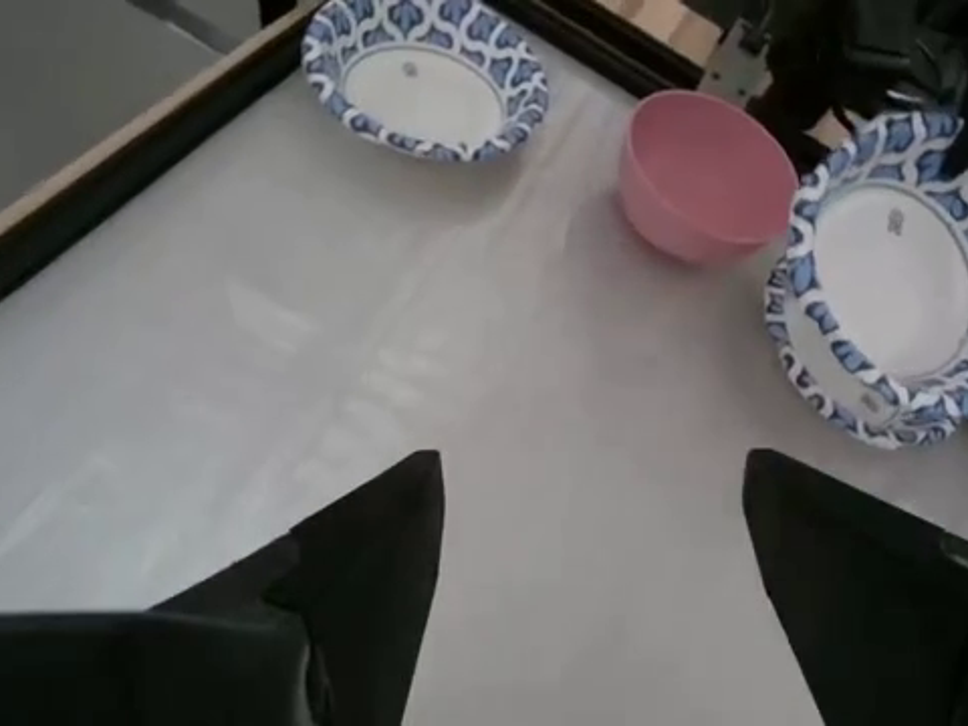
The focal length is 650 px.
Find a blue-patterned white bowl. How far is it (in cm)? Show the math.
Location: (422, 69)
Edge pixels: (309, 80), (545, 80)
Size in the image = 545 - 309 = 236 px
True size ≈ 18.1 cm
Depth = focal length * true size / size in the image = 650 * 18.1 / 236 = 49.9 cm
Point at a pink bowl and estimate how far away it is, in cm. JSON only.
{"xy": [704, 172], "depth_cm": 54.5}
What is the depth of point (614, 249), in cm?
52.2
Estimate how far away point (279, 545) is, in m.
0.073
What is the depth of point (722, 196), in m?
0.543
